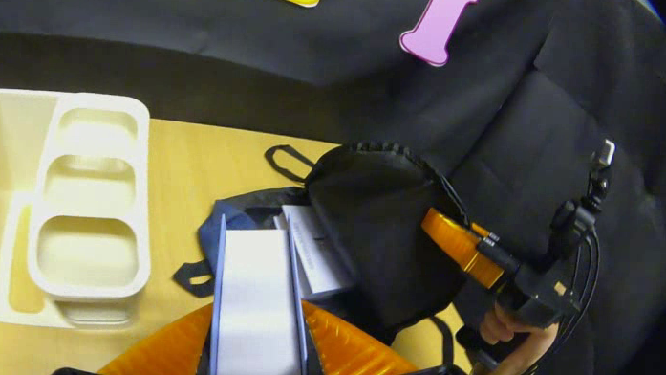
(1) what's the real distance the surface at 477,170 to the surface at 340,276
Solution: Best guess: 63.4 cm.
(2) How far is it from the surface at 201,168 over to the surface at 324,341?
Solution: The distance is about 47.2 cm.
(3) Can you tell how far the surface at 324,341 is from the camera?
Solution: Approximately 10.7 cm.
